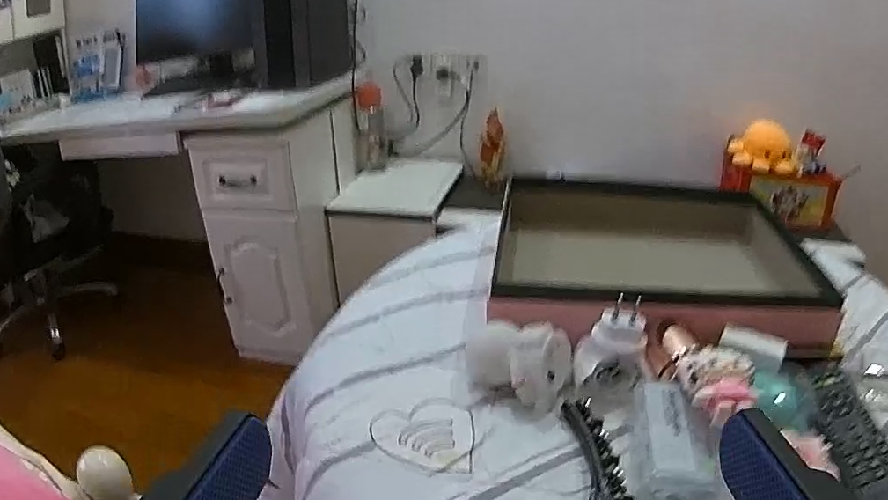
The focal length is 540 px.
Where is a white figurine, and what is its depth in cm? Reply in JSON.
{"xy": [530, 359], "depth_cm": 33.5}
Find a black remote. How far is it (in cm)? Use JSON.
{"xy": [872, 470], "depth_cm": 25.5}
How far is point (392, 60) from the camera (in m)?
1.57
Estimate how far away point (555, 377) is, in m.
0.34
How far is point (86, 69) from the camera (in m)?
1.66
